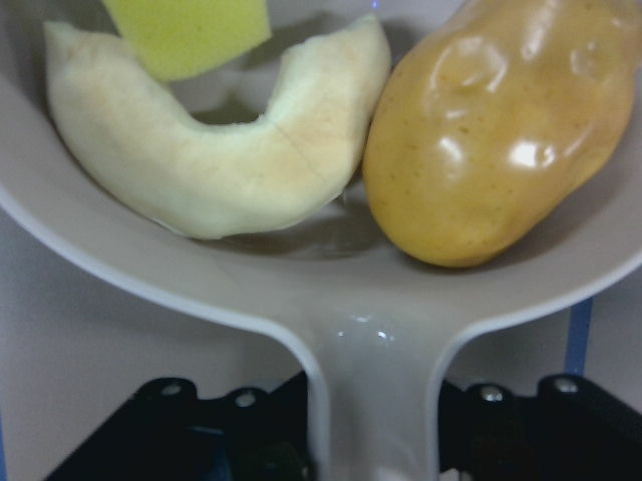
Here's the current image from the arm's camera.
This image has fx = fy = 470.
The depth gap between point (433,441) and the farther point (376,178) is 38 millimeters.
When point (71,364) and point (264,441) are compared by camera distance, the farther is point (71,364).
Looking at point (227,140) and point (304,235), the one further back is point (304,235).
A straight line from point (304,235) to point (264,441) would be 95 millimeters long.
